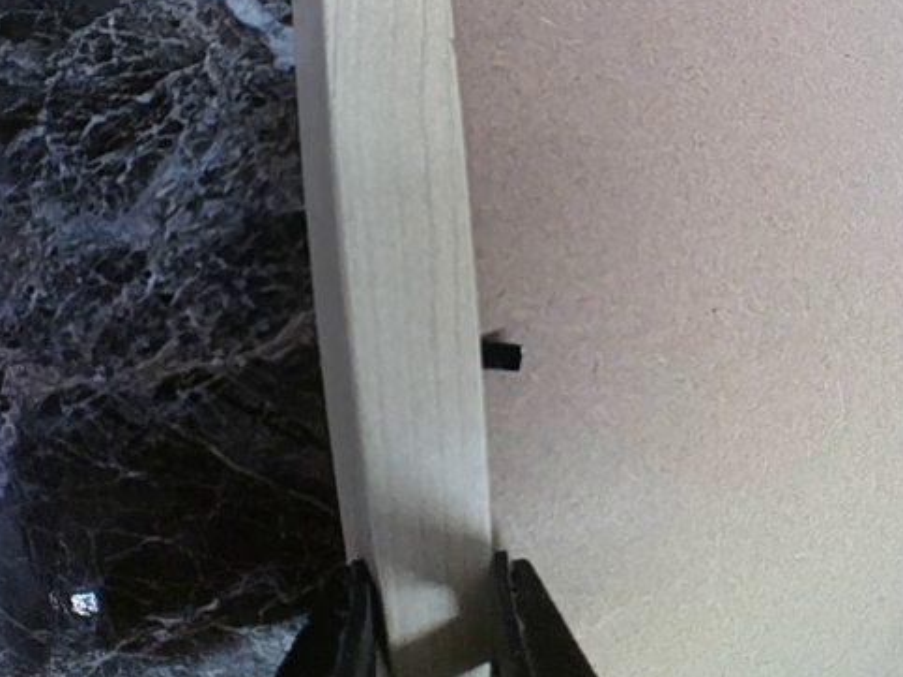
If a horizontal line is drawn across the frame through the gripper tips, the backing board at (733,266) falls above it.
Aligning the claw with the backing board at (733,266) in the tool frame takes 63 mm right and 34 mm up.
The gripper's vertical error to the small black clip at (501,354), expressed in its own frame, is 29 mm up.
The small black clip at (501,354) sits 40 mm from the gripper's fingertips.
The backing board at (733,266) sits 86 mm from the gripper's fingertips.
